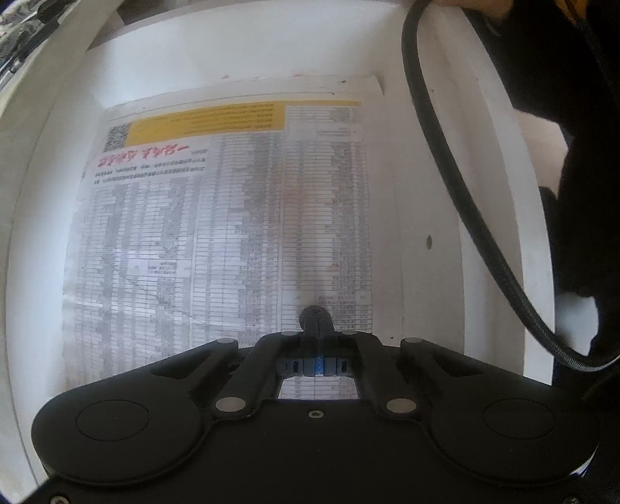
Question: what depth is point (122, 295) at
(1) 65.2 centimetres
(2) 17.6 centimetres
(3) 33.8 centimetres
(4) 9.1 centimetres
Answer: (2)

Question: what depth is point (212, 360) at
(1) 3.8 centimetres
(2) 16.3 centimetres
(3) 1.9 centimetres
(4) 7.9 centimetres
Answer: (4)

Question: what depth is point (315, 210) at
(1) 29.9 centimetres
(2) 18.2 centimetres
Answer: (2)

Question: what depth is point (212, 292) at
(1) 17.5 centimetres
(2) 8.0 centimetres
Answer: (1)

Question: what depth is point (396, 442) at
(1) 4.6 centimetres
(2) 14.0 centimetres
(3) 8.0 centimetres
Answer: (1)

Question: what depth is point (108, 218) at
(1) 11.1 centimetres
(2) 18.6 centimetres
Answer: (2)

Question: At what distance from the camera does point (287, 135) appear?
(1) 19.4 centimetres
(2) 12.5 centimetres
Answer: (1)

